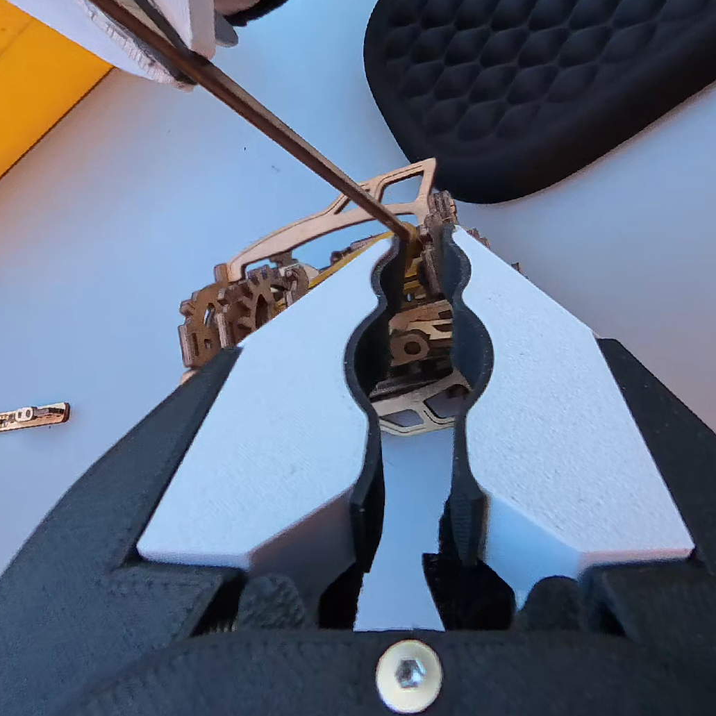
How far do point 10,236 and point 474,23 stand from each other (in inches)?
12.96

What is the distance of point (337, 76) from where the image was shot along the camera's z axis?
0.258 meters

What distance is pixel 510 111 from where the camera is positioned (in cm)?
18.7

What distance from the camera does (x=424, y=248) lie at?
5.86 inches

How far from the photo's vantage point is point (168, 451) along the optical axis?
0.083m

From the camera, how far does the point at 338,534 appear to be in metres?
0.075

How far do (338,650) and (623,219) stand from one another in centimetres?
17.1

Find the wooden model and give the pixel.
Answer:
(309,270)

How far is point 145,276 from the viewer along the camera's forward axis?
0.308m

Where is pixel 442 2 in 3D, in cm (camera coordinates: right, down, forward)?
(3.5, -14.7, 21.0)

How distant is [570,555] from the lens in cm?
6.5

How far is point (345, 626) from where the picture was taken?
0.215 metres

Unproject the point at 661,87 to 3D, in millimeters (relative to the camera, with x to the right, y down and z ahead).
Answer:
(102, -91, 165)
